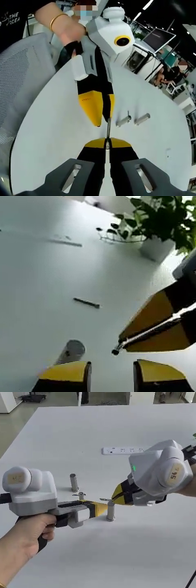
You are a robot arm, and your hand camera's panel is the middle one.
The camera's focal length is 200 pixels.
Of the two, pixel (x=122, y=354) and the loose cotter pin at (x=86, y=303), the one nearest the camera is pixel (x=122, y=354).
Of the two, pixel (x=46, y=201) and pixel (x=17, y=354), the one nearest the camera is pixel (x=17, y=354).
Of the two, pixel (x=99, y=285) and pixel (x=129, y=288), the one nearest the camera is pixel (x=99, y=285).
Of the two, pixel (x=110, y=302) and pixel (x=24, y=383), the one nearest the camera is pixel (x=24, y=383).
Straight-line distance, the loose cotter pin at (x=86, y=303) to pixel (x=122, y=354): 11.8 centimetres.
